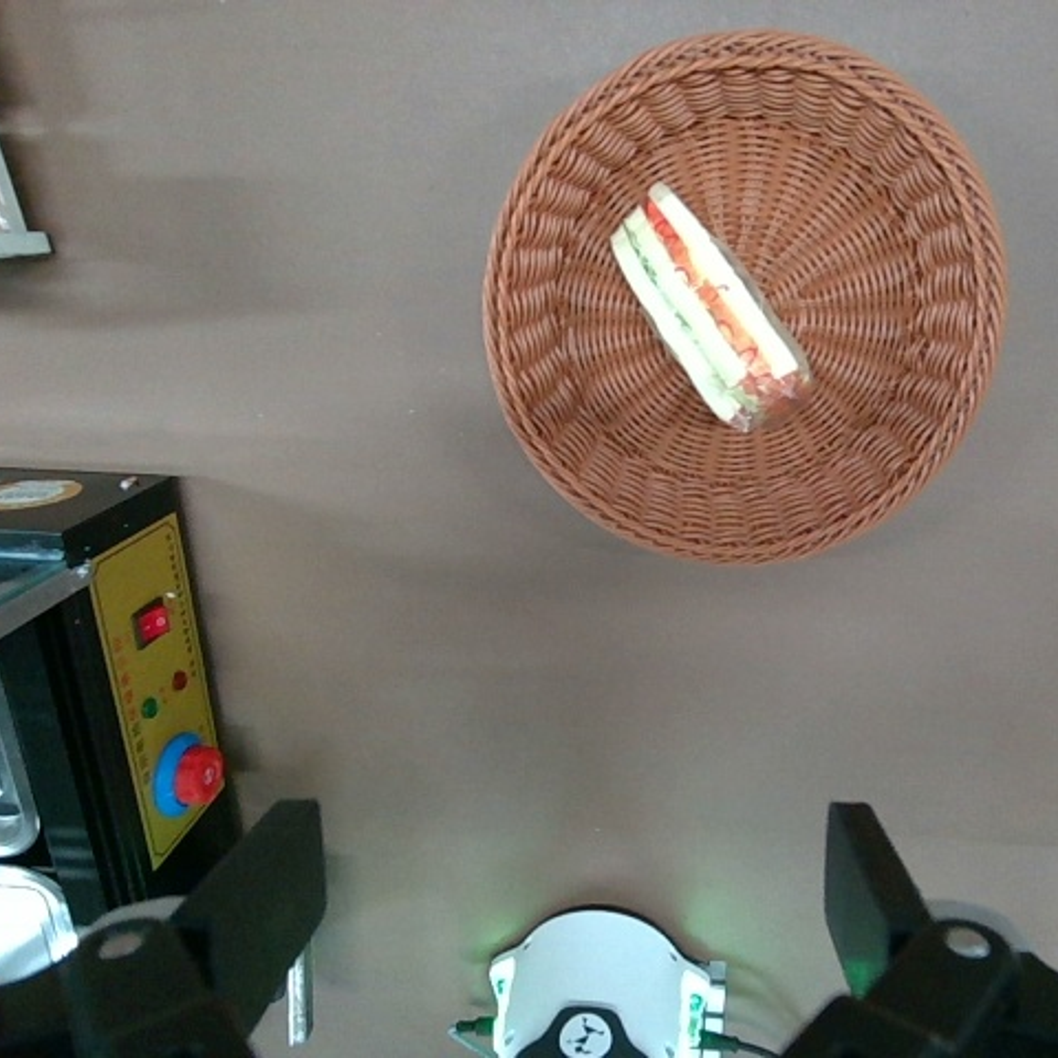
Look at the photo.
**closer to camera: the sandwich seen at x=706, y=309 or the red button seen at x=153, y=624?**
the sandwich

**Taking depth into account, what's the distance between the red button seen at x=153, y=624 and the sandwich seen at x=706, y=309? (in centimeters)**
around 42.0 cm

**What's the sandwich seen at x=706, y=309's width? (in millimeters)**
around 52 mm

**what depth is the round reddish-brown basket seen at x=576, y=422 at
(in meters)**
around 0.544 m

